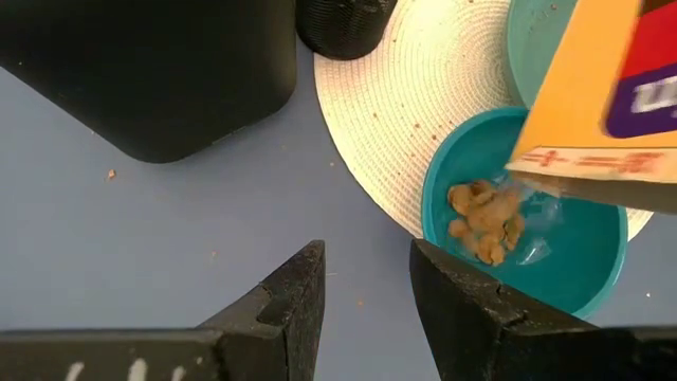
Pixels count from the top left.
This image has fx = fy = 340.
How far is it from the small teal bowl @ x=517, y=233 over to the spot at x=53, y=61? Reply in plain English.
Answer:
From the small teal bowl @ x=517, y=233 to the spot at x=53, y=61 it is 29.8 cm.
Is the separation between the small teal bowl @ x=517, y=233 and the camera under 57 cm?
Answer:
yes
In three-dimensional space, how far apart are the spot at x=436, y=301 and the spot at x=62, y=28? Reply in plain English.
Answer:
The Euclidean distance from the spot at x=436, y=301 to the spot at x=62, y=28 measures 15.7 cm.
